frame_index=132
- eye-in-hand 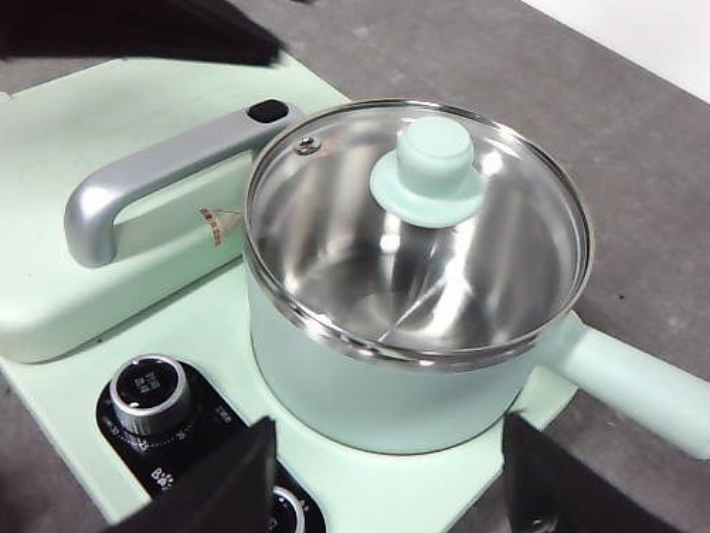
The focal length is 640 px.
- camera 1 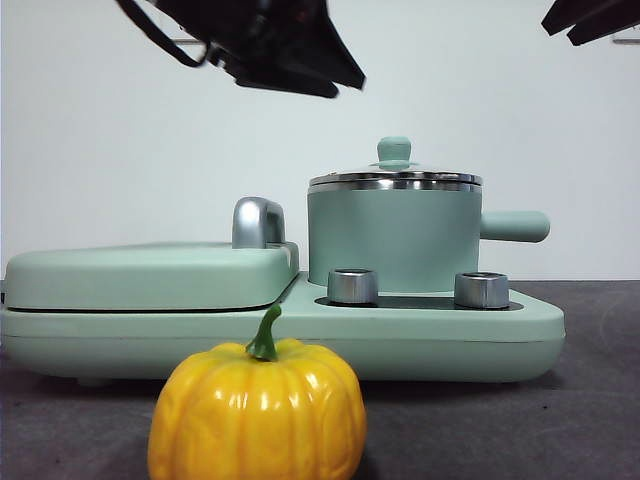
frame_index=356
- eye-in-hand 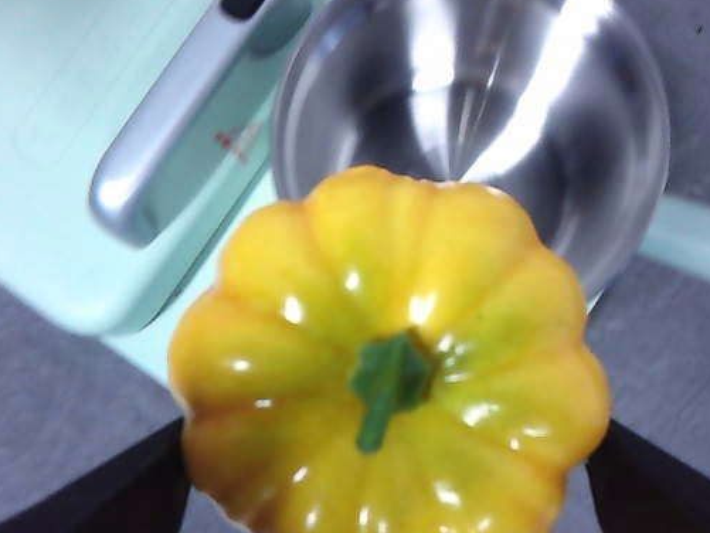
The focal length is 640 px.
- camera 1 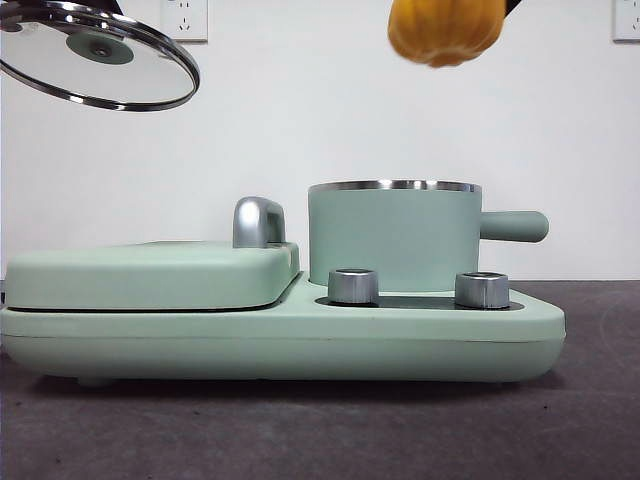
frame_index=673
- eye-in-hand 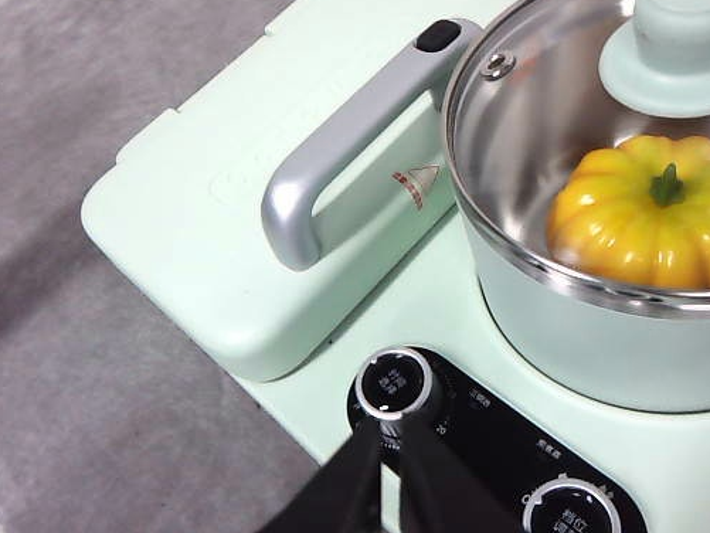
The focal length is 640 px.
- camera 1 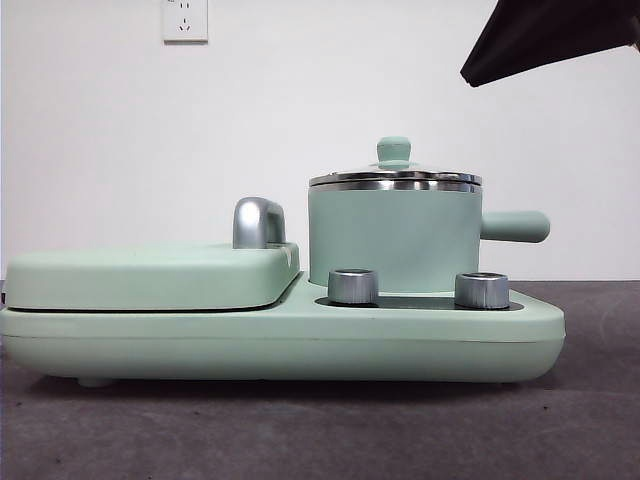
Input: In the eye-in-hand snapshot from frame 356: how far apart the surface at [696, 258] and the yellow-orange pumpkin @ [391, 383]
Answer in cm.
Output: 22.4
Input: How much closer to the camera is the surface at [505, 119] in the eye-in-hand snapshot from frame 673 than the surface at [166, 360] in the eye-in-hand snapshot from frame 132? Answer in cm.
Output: 4.8
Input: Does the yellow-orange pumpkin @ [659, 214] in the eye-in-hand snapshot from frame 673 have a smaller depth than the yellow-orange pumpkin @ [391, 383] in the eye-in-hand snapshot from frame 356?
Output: No
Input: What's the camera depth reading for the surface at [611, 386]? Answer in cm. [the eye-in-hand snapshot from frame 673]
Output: 23.4
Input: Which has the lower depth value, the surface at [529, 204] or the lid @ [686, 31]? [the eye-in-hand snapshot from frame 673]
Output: lid @ [686, 31]
